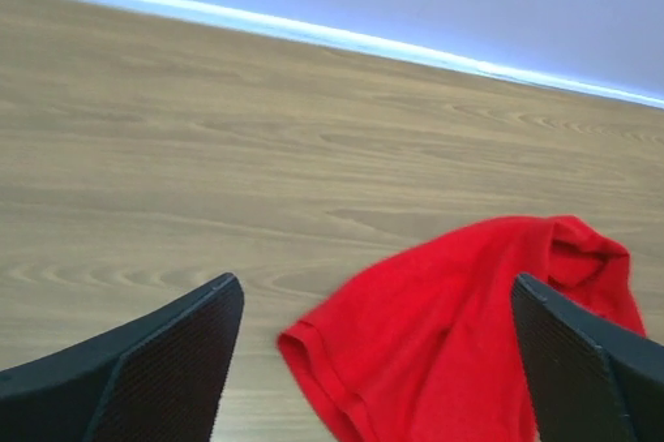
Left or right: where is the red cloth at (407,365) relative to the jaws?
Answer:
Right
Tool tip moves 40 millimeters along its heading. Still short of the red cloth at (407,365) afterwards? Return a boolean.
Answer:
True
